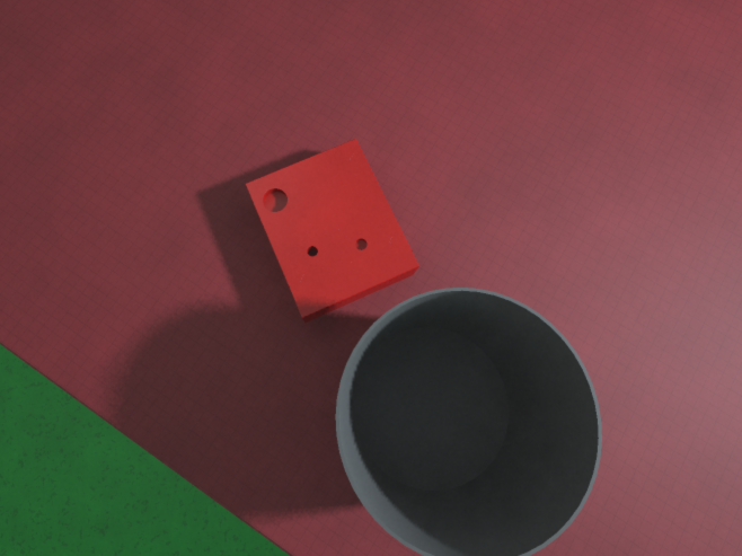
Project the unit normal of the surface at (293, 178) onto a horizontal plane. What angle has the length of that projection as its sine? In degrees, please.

0

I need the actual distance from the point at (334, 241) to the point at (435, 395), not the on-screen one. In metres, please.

0.135

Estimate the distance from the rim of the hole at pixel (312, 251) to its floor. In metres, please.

0.014

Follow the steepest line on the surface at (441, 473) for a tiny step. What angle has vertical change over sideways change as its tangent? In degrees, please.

0

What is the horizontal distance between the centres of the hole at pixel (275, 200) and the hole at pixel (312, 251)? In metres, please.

0.049

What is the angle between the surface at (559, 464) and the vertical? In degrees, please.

3

